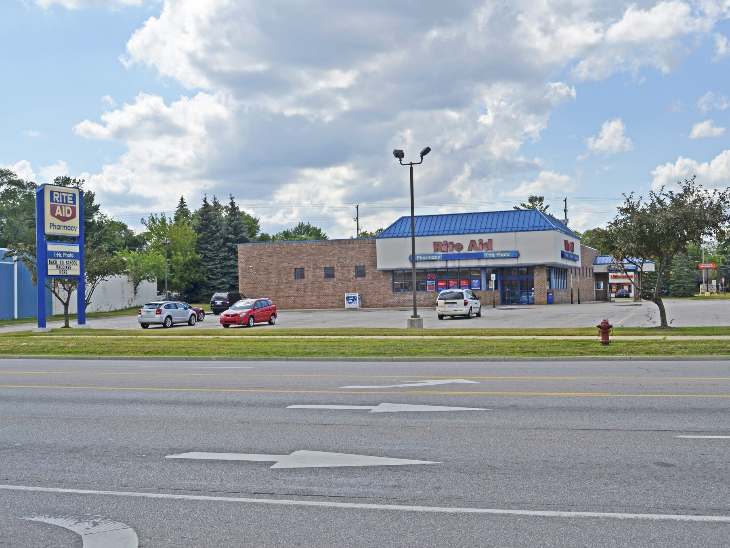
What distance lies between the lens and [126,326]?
126ft

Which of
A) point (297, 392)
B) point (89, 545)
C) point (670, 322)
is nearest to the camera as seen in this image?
point (89, 545)

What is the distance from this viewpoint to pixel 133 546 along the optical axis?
4.43 m

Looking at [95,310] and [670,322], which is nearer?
[670,322]

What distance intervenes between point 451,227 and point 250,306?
25.3m

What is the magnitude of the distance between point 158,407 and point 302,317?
105 ft

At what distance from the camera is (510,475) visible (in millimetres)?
5869

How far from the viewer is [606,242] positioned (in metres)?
25.3

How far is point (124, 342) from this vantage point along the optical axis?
73.5ft

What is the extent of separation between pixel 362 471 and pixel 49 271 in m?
29.3

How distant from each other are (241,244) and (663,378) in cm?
5165

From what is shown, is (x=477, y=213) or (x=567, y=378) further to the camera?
(x=477, y=213)

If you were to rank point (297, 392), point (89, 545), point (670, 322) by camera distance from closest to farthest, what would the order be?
1. point (89, 545)
2. point (297, 392)
3. point (670, 322)

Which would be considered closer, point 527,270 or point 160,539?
point 160,539

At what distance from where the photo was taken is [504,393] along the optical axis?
1084 centimetres

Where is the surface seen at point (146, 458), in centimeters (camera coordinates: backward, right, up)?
(-679, -233, -196)

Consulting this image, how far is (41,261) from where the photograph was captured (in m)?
30.7

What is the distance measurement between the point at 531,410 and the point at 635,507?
4.22 meters

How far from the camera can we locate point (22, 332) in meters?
30.3

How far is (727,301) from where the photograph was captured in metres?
56.7

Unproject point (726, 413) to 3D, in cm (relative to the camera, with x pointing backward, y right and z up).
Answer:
(-867, 488, -188)

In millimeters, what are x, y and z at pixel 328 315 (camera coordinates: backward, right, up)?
(-44165, -2501, -2891)

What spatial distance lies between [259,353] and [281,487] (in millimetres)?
13000
